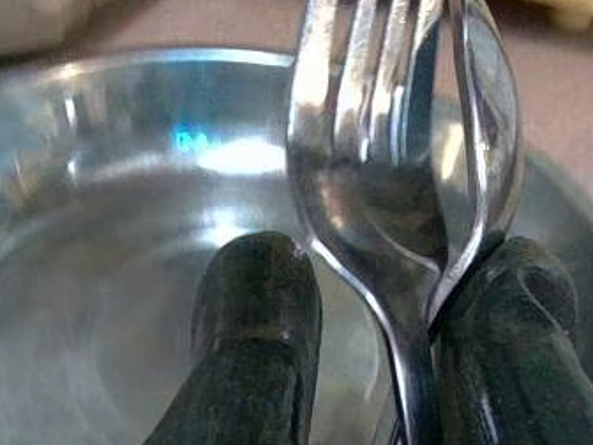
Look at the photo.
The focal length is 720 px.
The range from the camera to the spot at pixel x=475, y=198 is 10.1 centimetres.
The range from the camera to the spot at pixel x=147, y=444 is 6.8 centimetres.
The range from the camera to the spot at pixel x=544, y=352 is 7.0 centimetres.
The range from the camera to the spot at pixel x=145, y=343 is 15.5 centimetres.
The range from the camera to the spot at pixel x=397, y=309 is 9.3 centimetres.
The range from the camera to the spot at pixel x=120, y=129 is 17.6 centimetres.
